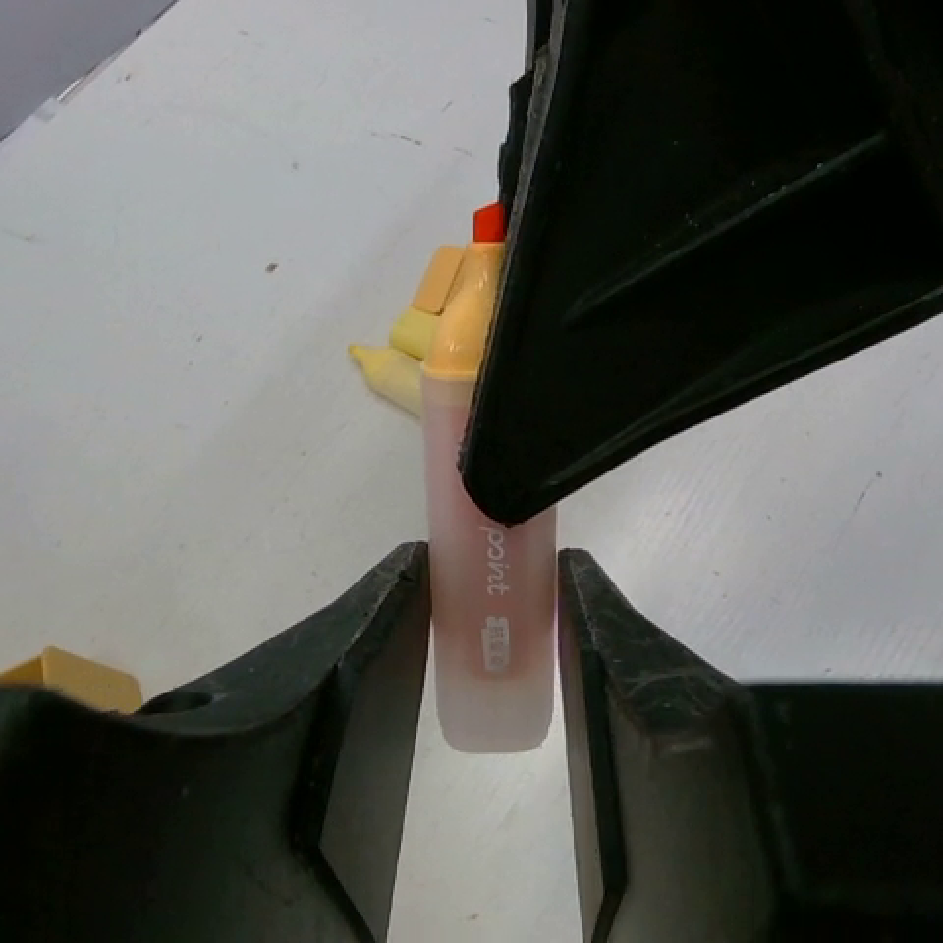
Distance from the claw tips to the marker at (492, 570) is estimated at 1.2cm.
